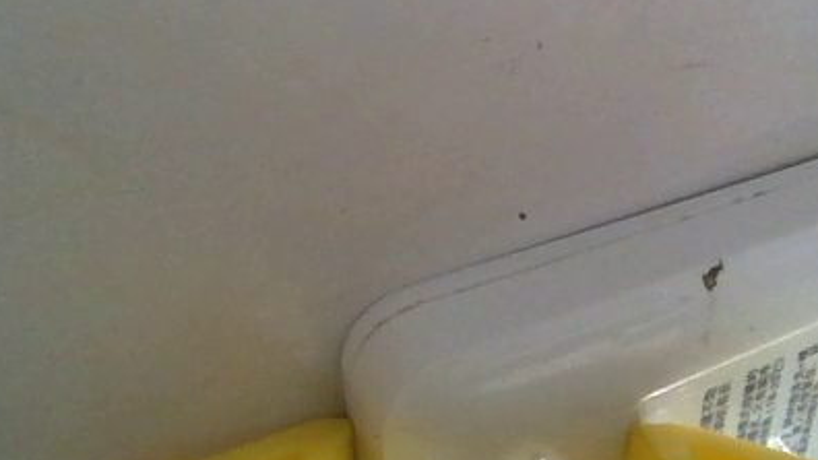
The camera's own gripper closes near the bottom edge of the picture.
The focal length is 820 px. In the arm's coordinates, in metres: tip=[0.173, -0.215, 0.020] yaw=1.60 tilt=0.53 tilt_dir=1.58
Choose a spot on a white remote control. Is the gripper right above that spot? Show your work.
White remote control: at (693, 300)
Where the gripper would land: (500, 455)
Offset right in the picture ~ 0.020 m
Offset up in the picture ~ 0.019 m
Picture right, in the arm's axes = (cos(yaw), sin(yaw)) = (cos(1.60), sin(1.60)) = (-0.029, 1.000)
Picture up, in the arm's axes = (-sin(yaw), cos(yaw)) = (-1.000, -0.029)
Move = offset right * picture right + offset up * picture up = 0.020 * (-0.029, 1.000) + 0.019 * (-1.000, -0.029) = (-0.020, 0.019) m
Target = tip + move = (0.173, -0.215) + (-0.020, 0.019) = (0.153, -0.196) m
Distance to move = sqrt((-0.020)**2 + 0.019**2) = 0.028 m
Lined up (within 0.02 m)? 0.028 >= 0.02, so no
